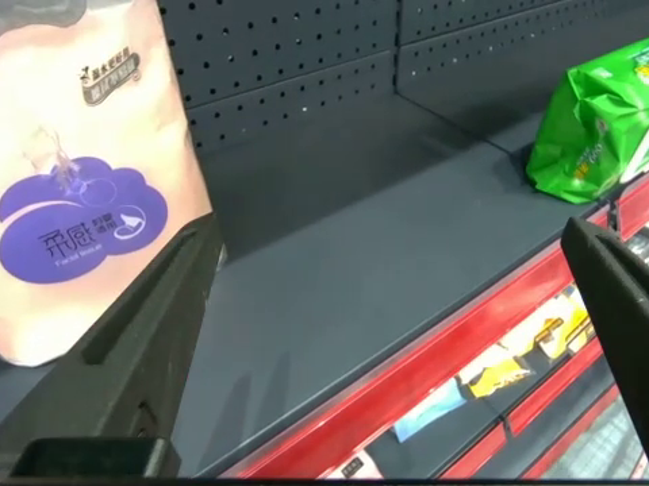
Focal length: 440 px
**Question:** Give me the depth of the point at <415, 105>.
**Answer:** 54.6 cm

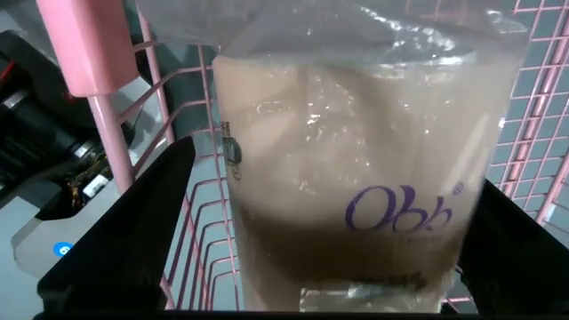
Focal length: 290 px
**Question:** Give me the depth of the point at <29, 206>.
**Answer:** 77.1 cm

